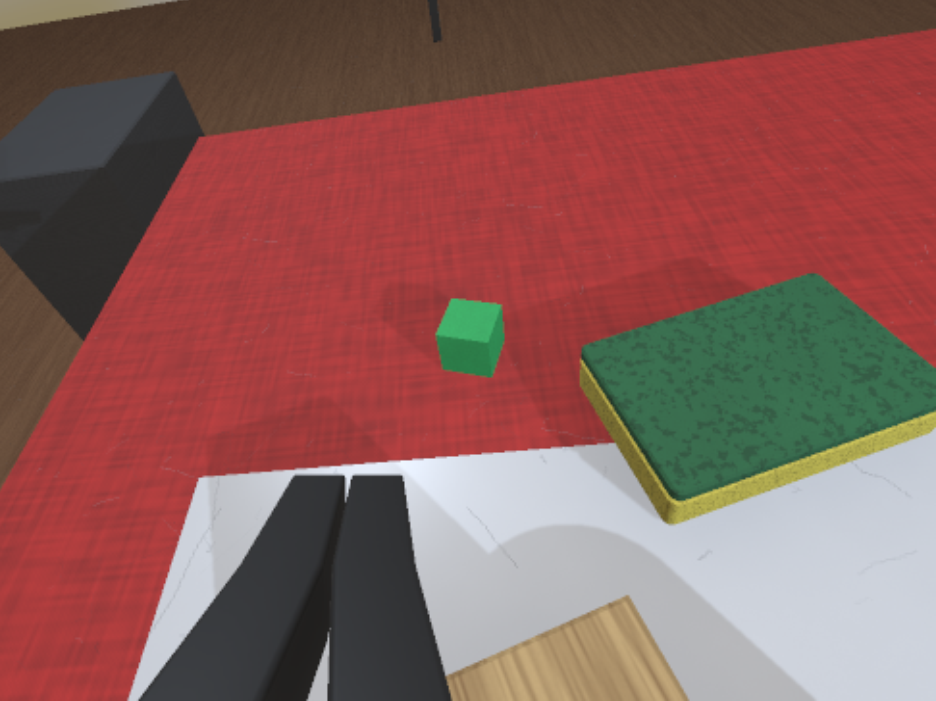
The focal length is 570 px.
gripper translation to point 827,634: Right: 132mm; down: 84mm; forward: 57mm
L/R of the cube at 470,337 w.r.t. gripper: Right
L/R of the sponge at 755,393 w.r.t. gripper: Right
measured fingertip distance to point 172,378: 230mm
